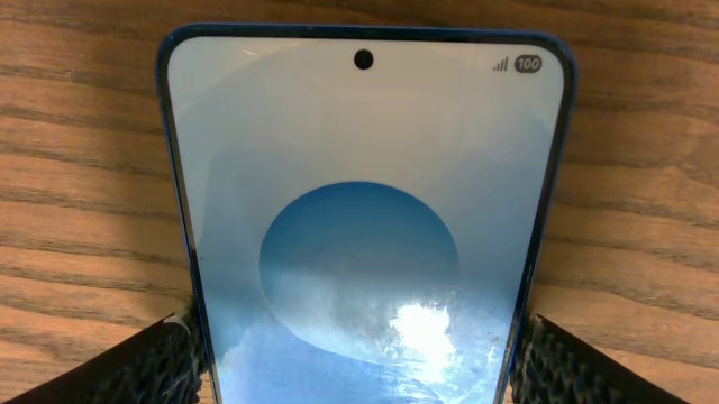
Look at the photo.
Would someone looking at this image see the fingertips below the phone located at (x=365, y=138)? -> Yes.
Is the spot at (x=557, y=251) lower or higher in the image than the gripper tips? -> In the image, the spot at (x=557, y=251) appears higher than the gripper tips.
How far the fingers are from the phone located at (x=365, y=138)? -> The fingertips are 5.2 centimetres from the phone.
